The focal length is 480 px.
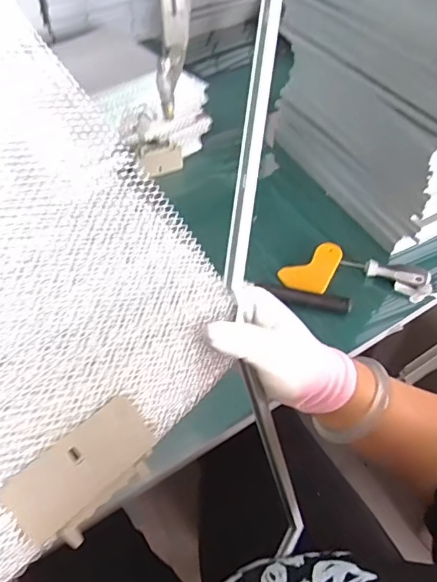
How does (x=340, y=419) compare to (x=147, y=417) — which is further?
(x=340, y=419)

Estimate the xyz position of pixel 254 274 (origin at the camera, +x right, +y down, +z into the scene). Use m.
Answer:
(0.078, -0.036, 1.032)

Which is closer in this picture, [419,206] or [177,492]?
[419,206]

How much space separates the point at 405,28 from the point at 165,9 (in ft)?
0.937

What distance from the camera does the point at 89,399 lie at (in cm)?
28.4

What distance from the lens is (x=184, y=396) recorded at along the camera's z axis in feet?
1.045

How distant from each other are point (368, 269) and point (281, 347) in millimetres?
401

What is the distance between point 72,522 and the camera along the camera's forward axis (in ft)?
0.897

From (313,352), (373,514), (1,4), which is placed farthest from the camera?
(1,4)

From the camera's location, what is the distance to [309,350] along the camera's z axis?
0.355m

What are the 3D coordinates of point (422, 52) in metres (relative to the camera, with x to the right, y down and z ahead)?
(0.220, -0.258, 0.520)

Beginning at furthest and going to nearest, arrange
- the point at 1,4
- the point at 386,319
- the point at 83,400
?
the point at 1,4 > the point at 386,319 > the point at 83,400

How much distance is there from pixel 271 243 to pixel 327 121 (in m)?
0.297

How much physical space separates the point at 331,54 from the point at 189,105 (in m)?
0.265

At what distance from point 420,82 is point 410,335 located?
2.950ft

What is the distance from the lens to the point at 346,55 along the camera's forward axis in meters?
0.629

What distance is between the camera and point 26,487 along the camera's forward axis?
0.858 feet

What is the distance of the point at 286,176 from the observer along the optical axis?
2.989ft

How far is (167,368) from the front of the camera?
12.30 inches

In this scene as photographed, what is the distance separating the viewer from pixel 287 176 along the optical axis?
910 mm

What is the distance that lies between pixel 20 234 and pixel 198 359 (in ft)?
1.194

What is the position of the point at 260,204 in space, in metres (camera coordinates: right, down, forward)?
(0.085, -0.174, 0.970)

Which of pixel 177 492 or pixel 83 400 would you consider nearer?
pixel 83 400
